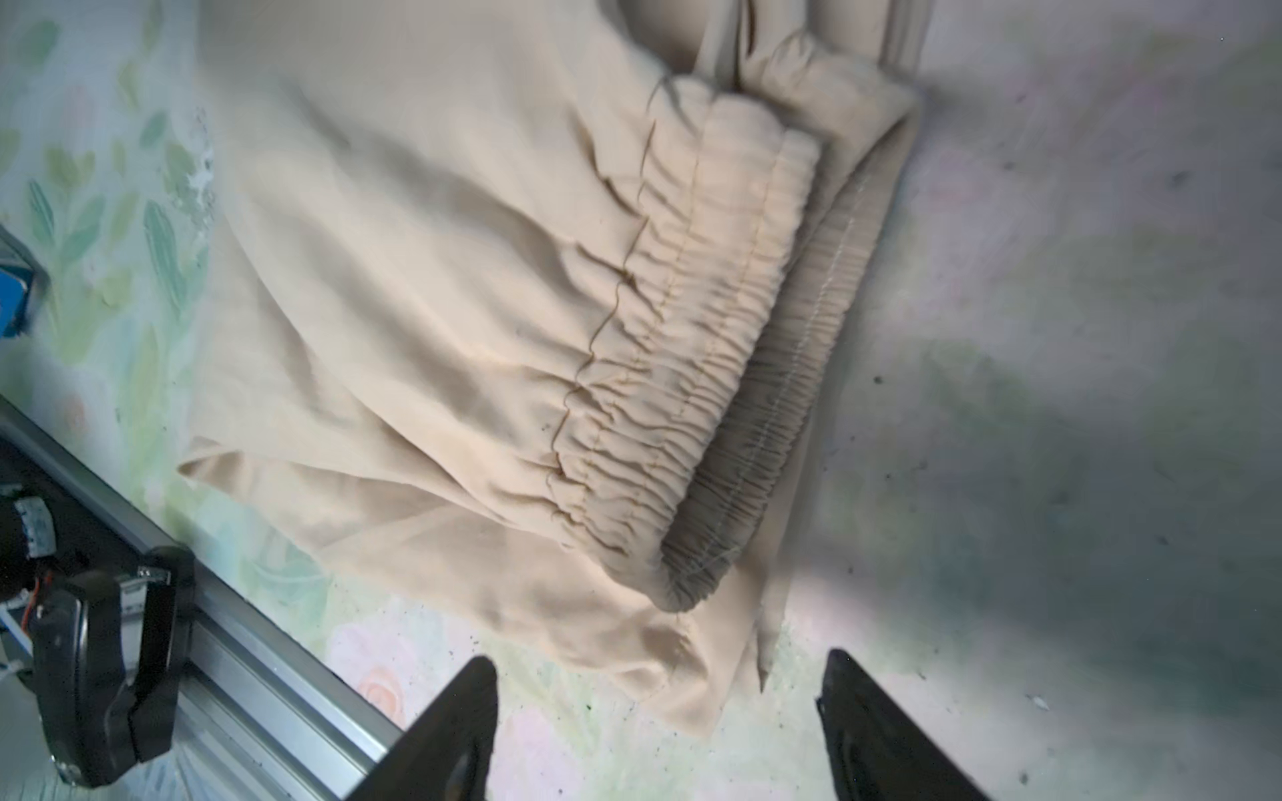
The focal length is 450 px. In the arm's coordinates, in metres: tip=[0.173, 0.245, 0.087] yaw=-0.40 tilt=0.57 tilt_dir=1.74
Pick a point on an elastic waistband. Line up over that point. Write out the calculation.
Elastic waistband: at (693, 312)
Spot straight below the gripper: (685, 610)
Gap right in the image ≈ 0.004 m
Gap up in the image ≈ 0.076 m
Image right, in the arm's axes = (cos(yaw), sin(yaw)) = (cos(-0.40), sin(-0.40)) = (0.921, -0.389)
Image up, in the arm's axes = (-sin(yaw), cos(yaw)) = (0.389, 0.921)
Move = gap right · image right + gap up · image up = 0.004 · (0.921, -0.389) + 0.076 · (0.389, 0.921) = (0.033, 0.068) m
Goal = tip + move = (0.173, 0.245) + (0.033, 0.068) = (0.206, 0.313) m
Distance to move = √(0.033² + 0.068²) = 0.076 m
Lined up to begin with (within 0.02 m)? 0.076 ≥ 0.02, so no
